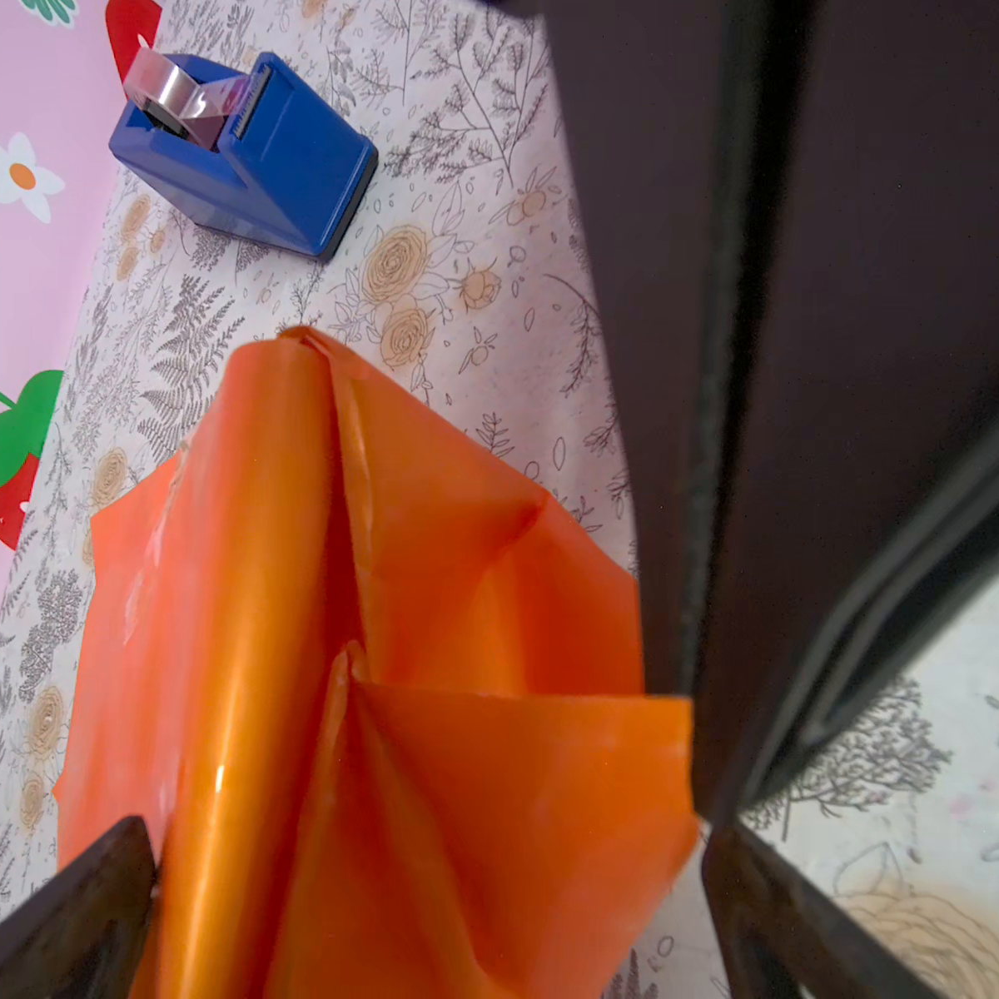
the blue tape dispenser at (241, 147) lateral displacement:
left by 8.5 centimeters
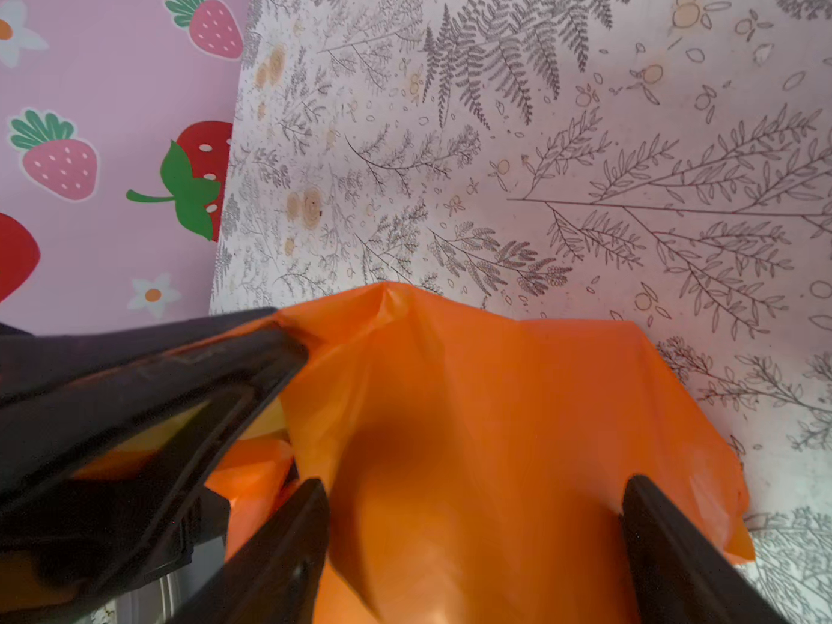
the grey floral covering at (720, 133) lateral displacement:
right by 10.1 centimeters
